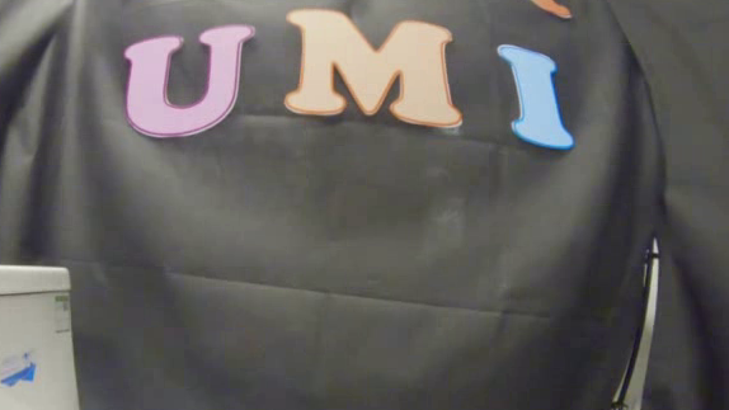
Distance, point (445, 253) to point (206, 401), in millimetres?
569 millimetres.

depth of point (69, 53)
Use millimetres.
801 millimetres.

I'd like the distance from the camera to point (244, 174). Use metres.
0.79 metres.

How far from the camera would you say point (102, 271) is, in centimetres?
73 centimetres.

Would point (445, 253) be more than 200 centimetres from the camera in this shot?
No.

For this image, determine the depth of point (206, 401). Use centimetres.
67 centimetres.

